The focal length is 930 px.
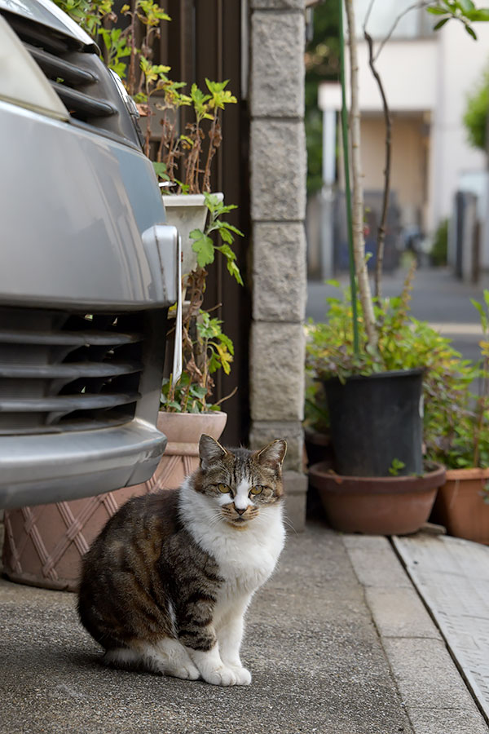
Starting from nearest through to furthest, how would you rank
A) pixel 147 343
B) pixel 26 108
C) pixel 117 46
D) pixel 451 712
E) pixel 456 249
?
pixel 26 108, pixel 147 343, pixel 451 712, pixel 117 46, pixel 456 249

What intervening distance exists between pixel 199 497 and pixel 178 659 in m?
0.43

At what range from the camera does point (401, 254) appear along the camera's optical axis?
29.5 m

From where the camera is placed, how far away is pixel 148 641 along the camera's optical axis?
2.45 m

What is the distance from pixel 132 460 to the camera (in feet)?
6.09

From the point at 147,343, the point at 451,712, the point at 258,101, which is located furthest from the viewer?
the point at 258,101

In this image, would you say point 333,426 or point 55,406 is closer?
point 55,406

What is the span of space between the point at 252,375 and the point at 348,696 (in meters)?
2.03

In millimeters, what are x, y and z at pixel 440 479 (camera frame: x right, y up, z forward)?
(933, -537, 4434)

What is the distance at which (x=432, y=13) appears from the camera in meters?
4.64

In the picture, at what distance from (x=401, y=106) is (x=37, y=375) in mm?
28797

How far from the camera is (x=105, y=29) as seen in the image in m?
3.73

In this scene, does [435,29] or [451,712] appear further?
[435,29]

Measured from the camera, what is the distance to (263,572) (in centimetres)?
248

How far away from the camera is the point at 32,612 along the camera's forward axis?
9.48ft

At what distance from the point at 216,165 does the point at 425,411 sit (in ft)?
5.53

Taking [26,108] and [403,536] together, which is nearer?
[26,108]

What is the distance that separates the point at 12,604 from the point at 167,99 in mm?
1885

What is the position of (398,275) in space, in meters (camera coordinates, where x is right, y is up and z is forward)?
(3.96, 2.36, 24.00)

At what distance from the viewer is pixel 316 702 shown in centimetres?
238

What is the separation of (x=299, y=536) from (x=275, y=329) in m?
0.96

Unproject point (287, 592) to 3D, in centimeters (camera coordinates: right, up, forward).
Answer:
(16, -82, 341)

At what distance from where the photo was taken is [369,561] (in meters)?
3.94
